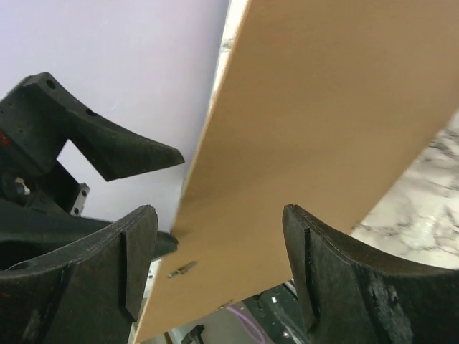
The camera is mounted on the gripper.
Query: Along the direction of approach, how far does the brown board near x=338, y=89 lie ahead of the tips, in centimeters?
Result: Approximately 5.8cm.
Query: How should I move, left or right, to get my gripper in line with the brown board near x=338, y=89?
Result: Pretty sure it's right.
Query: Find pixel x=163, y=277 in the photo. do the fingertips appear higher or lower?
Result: In the photo, the fingertips appear higher than pixel x=163, y=277.
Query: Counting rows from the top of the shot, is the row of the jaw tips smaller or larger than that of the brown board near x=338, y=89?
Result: The row number is larger for the jaw tips.
